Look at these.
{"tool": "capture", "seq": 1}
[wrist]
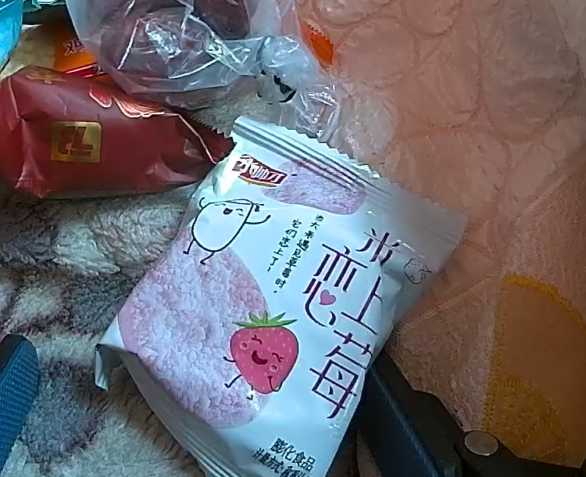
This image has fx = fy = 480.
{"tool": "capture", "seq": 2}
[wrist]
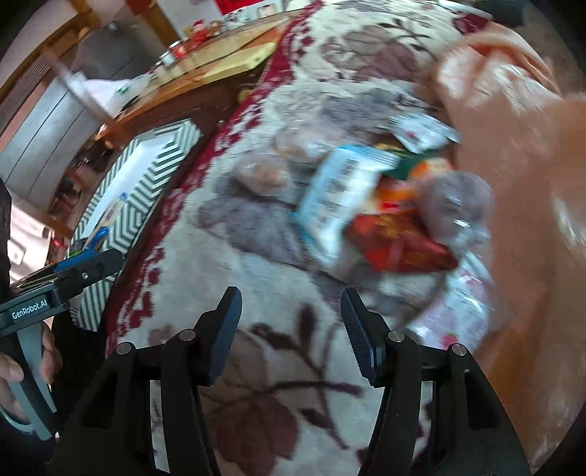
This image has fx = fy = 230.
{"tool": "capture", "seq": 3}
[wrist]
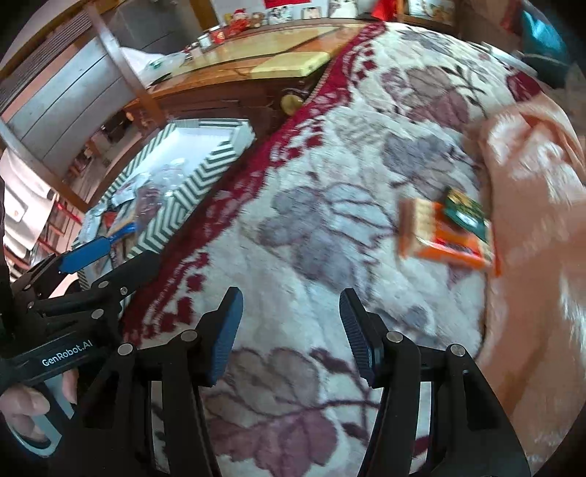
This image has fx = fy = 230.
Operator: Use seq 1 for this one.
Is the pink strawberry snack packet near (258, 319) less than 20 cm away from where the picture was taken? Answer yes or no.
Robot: yes
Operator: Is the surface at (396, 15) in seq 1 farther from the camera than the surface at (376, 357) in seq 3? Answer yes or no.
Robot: yes
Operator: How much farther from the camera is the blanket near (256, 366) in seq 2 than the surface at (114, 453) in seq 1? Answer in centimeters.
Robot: 5.4 cm
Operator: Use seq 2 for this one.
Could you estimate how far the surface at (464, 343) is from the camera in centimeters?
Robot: approx. 10.2 cm
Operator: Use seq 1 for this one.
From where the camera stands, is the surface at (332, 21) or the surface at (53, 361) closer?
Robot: the surface at (53, 361)
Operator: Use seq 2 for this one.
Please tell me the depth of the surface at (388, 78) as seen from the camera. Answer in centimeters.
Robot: approx. 27.4 cm
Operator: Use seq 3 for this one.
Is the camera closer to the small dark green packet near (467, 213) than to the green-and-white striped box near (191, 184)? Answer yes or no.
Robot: yes
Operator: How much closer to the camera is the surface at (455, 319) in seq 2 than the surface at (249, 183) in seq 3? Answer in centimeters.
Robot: 17.5 cm
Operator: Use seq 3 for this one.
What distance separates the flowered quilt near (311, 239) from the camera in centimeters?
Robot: approx. 20.5 cm
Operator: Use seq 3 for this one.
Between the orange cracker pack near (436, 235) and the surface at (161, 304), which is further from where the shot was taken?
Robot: the surface at (161, 304)
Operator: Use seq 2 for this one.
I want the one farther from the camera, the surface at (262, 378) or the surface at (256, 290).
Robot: the surface at (256, 290)
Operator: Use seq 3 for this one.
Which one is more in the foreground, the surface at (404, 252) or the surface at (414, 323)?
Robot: the surface at (414, 323)
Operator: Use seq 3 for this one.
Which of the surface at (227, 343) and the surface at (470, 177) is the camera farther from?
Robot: the surface at (470, 177)
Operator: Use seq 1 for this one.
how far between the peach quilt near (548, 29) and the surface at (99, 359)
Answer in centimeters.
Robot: approx. 12.6 cm
